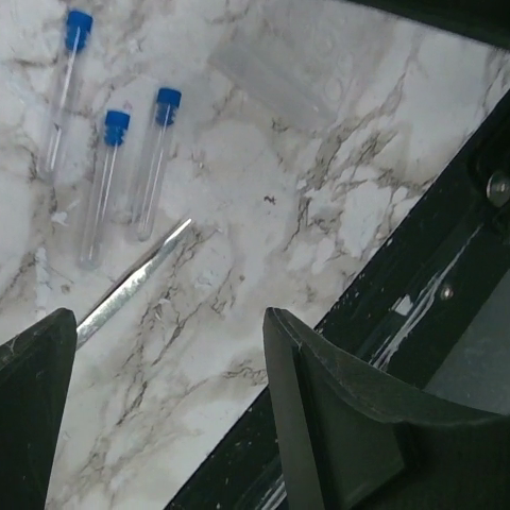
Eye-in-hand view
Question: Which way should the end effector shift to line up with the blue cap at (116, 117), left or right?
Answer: left

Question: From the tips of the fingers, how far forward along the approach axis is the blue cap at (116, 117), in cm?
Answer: 13.0 centimeters

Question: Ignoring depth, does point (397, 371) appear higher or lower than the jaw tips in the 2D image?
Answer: lower

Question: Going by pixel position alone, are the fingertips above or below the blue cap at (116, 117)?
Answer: below

